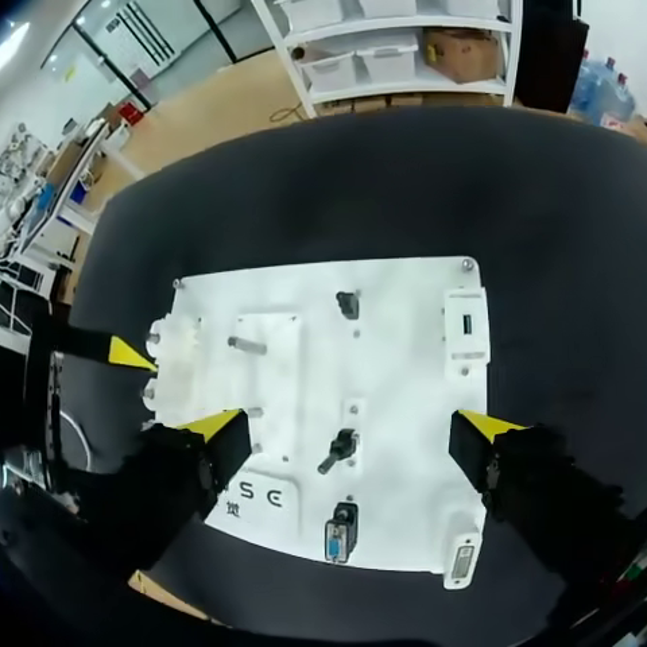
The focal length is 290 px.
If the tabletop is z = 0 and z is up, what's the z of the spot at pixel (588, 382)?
0.0 in.
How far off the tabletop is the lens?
8.0 in.
